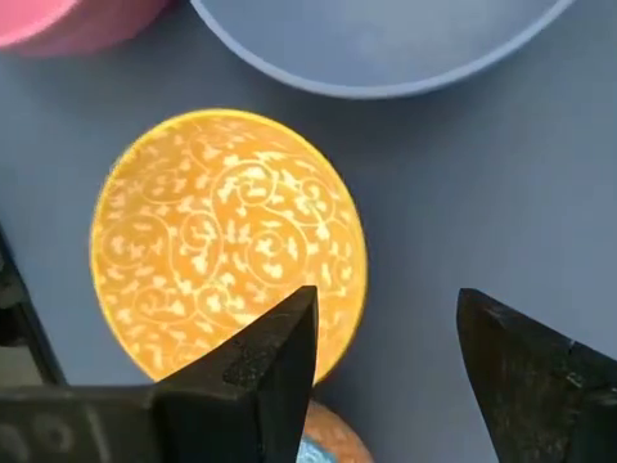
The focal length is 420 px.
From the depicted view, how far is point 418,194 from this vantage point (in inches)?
8.27

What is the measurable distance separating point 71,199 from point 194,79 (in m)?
0.111

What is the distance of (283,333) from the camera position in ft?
0.257

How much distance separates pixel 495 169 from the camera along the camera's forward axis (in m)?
0.198

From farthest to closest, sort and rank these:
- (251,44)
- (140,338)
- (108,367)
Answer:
(108,367), (140,338), (251,44)

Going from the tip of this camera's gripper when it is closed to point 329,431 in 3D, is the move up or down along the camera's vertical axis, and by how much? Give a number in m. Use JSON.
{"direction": "down", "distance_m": 0.069}

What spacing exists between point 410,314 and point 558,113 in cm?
12.3

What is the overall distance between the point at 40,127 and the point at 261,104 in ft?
0.479

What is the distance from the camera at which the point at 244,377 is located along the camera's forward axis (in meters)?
0.063

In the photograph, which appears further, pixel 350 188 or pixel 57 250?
pixel 57 250

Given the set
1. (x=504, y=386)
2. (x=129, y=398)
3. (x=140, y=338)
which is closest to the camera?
(x=129, y=398)

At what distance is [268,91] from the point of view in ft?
0.749

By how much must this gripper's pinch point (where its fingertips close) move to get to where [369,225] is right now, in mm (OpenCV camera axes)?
(11, -22, 111)

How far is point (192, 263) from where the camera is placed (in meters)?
0.209

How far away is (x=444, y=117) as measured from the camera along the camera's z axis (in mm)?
202

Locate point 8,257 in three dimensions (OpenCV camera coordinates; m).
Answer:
(-0.192, 0.017, 0.288)

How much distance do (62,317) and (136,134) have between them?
0.131m

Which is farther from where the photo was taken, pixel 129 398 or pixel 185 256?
pixel 185 256

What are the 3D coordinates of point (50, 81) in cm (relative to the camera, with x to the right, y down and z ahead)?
(-15.4, -9.0, 26.6)

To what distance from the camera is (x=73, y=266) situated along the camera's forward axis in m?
0.278

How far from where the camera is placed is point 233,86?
232 millimetres

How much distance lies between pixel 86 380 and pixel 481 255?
10.07 inches

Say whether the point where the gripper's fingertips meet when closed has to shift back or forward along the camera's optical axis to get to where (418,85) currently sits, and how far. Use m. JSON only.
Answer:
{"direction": "forward", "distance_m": 0.027}

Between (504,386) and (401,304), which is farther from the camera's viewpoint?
(401,304)

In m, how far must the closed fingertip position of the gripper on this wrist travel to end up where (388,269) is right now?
0.113

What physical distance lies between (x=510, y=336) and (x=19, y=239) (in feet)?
1.014

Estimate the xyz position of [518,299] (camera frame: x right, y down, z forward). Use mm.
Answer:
(107, 34, 201)
